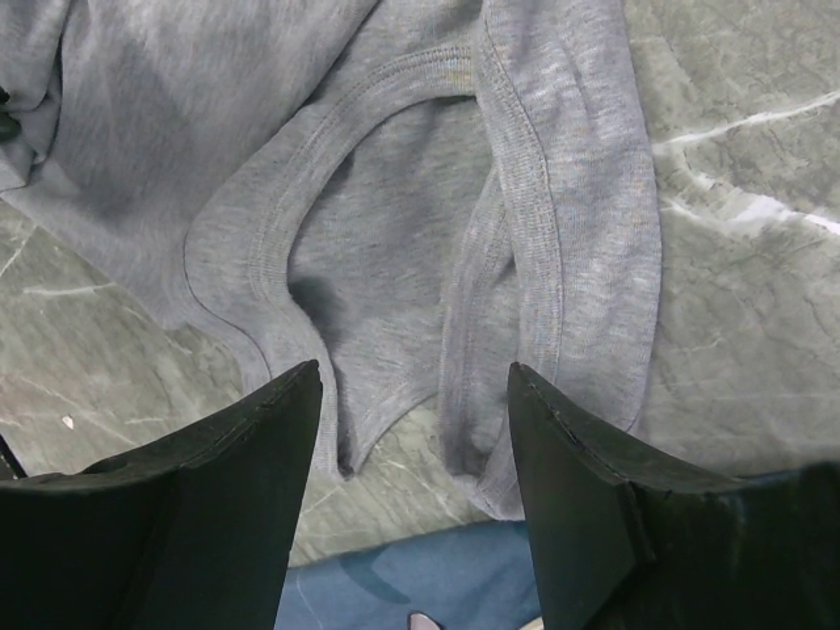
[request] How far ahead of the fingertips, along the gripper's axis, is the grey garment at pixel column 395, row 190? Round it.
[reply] 7 centimetres
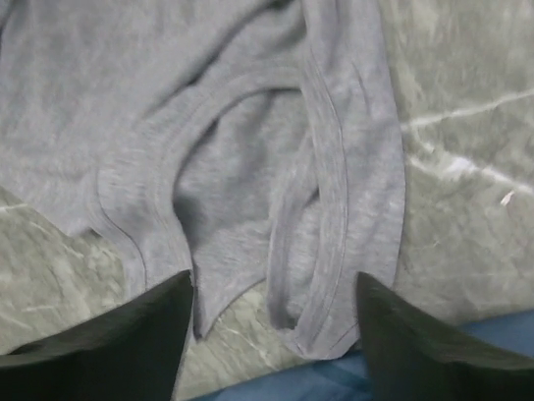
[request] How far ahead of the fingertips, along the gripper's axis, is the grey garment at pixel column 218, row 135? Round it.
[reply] 9 centimetres
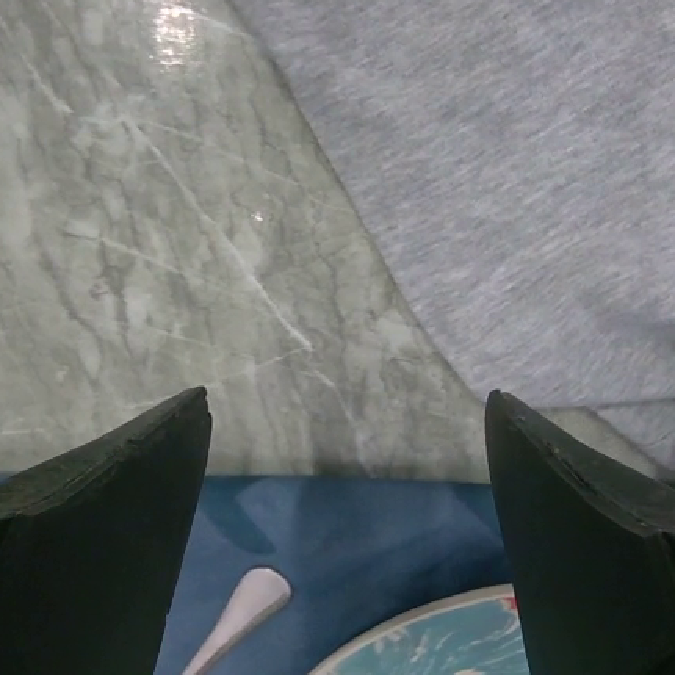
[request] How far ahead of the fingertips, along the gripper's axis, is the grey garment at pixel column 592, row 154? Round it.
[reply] 8 centimetres
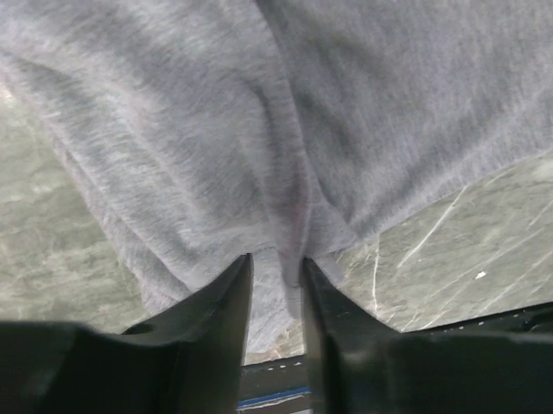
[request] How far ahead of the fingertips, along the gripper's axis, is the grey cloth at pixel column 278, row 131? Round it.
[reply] 3 centimetres
